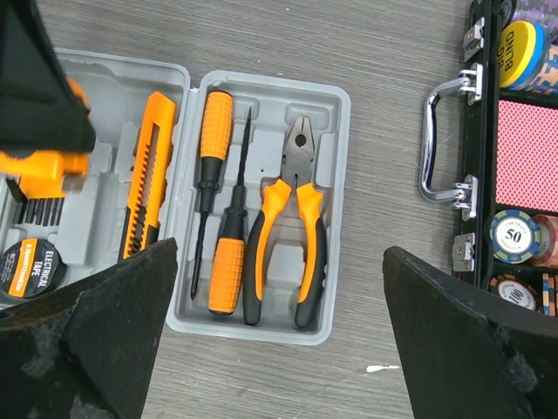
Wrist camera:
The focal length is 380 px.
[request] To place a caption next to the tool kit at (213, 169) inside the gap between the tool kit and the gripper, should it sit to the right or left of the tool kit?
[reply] right
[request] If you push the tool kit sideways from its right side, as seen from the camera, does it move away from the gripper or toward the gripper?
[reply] away from the gripper
